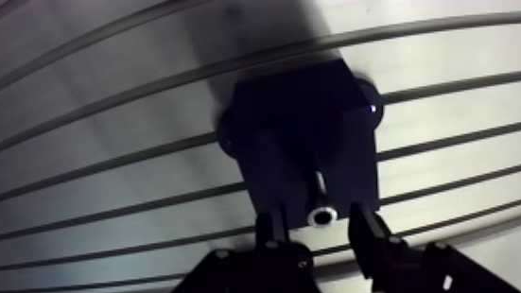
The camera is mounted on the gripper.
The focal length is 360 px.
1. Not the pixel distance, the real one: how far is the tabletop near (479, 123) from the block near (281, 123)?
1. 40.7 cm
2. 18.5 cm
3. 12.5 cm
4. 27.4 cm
2.
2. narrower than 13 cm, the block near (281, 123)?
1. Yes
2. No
1.
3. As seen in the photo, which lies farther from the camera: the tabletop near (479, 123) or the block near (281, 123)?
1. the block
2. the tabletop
2.
